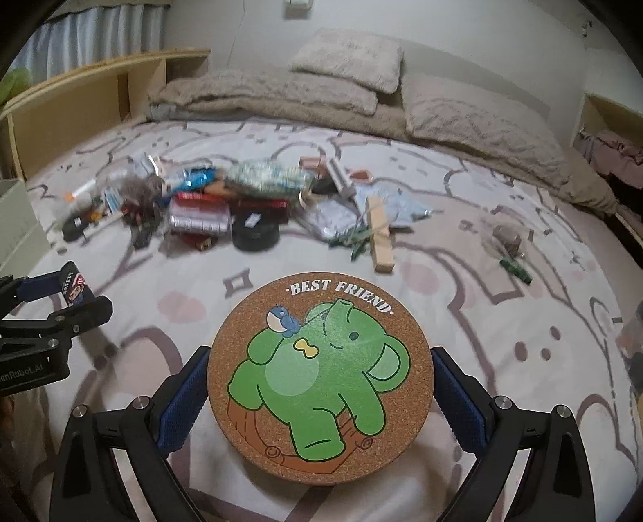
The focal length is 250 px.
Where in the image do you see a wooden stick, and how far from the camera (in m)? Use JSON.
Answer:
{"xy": [379, 238], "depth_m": 0.245}

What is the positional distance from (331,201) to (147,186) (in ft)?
0.81

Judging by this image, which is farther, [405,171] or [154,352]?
[405,171]

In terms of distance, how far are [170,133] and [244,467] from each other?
2.577 ft

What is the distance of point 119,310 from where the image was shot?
0.17 m

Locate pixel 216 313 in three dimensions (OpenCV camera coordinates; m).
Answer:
(-0.080, 0.039, 0.177)

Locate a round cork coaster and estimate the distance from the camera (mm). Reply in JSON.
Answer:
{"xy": [320, 379], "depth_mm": 87}

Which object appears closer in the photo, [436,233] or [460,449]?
[460,449]

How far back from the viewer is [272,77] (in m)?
0.66

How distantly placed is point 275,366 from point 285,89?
812 millimetres

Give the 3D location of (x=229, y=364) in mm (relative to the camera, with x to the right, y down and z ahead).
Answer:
(-37, 40, 90)

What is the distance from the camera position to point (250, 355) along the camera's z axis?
92 millimetres

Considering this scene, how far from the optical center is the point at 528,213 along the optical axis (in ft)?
1.36

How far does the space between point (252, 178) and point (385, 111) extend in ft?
2.04

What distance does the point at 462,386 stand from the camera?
0.244ft

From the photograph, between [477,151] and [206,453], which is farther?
[477,151]

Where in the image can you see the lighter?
(76, 285)

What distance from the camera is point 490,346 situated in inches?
6.78

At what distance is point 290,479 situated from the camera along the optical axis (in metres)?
0.06

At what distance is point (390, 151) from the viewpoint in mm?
539
